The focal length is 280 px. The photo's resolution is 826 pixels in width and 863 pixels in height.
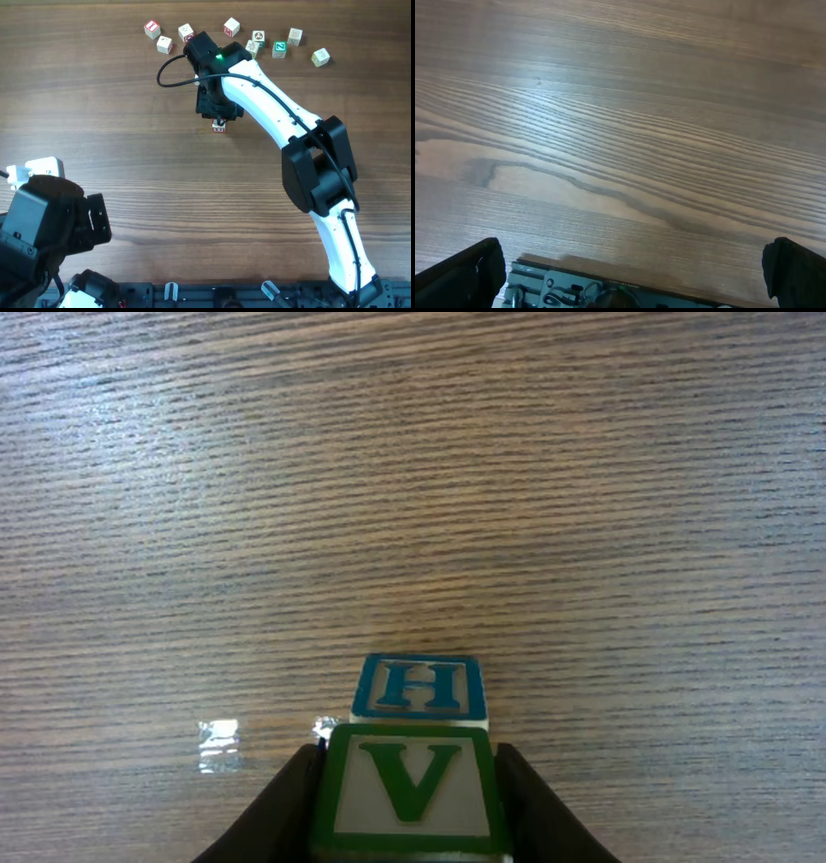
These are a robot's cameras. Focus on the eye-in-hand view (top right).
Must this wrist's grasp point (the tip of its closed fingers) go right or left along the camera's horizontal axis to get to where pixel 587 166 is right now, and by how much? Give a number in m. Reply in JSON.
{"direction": "left", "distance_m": 0.052}

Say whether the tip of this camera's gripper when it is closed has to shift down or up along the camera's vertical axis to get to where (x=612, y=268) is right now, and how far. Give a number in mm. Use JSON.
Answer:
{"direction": "down", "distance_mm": 125}

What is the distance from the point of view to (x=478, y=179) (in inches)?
16.44

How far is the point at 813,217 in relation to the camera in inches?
14.27

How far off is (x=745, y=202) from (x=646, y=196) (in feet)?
0.454

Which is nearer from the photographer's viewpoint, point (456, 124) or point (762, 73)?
point (762, 73)

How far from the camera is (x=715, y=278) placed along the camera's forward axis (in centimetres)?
37.0

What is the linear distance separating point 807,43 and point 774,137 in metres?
0.152

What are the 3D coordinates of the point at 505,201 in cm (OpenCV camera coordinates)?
(-16.5, 6.8, 41.0)

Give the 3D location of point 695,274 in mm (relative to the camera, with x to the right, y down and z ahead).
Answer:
(103, 166, 373)

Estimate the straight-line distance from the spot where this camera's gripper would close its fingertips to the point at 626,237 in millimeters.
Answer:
304

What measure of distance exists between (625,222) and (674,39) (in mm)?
278

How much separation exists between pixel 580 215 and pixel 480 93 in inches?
9.34

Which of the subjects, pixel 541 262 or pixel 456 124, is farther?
pixel 456 124

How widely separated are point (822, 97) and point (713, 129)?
0.166m

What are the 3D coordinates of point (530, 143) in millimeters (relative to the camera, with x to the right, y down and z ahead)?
(-130, -16, 415)

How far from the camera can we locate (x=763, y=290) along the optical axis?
0.361 metres

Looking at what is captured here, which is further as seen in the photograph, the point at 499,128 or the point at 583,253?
the point at 499,128

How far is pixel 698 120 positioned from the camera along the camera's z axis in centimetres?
39.3

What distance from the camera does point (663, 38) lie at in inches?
16.19

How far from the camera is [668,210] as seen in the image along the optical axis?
15.15 inches

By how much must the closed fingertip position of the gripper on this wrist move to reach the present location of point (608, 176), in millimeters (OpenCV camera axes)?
(-23, -2, 303)

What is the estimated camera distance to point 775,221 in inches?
14.47

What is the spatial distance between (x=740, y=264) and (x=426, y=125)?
0.498 meters

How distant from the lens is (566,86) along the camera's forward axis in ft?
1.371
